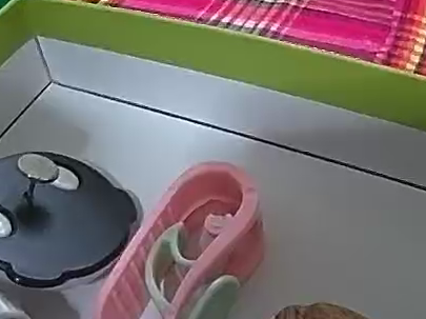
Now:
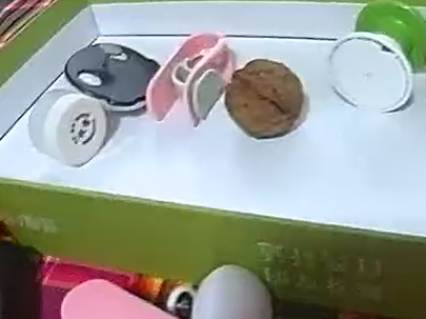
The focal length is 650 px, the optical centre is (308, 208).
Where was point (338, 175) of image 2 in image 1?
out of view
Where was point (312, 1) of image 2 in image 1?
out of view
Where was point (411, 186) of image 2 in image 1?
out of view
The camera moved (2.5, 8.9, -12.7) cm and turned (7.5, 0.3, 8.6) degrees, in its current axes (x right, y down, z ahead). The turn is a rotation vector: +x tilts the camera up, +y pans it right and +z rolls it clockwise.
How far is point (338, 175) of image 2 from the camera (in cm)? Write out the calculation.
Match in image 1: out of view, so can't triangulate
Depth ≈ 22.2 cm
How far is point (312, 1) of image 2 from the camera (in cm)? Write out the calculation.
Match in image 1: out of view, so can't triangulate
Depth ≈ 27.4 cm
